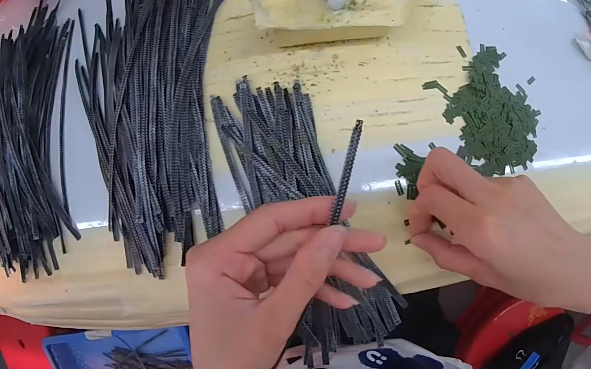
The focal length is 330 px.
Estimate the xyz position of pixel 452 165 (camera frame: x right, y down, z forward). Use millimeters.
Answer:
(93, -12, 181)

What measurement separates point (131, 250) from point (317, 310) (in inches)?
5.61

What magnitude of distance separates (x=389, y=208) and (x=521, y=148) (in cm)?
12.0

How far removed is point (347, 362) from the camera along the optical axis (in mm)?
289

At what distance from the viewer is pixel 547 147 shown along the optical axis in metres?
0.217

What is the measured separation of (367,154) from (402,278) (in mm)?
91

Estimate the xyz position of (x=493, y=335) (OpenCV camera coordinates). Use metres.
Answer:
(0.380, 0.303, 0.520)

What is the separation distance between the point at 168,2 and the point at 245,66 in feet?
0.289

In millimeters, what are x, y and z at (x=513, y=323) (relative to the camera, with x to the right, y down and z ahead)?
(429, 283, 518)

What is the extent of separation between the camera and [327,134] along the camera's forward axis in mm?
223

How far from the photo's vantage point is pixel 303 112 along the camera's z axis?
219mm

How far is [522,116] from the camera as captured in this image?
216 millimetres

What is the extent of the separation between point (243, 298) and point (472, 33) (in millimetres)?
254

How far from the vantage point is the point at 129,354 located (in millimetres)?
527

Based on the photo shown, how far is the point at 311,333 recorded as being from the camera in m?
0.214

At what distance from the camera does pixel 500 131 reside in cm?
21.1

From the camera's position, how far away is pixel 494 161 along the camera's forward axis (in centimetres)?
21.6

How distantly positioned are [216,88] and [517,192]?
20.7 centimetres
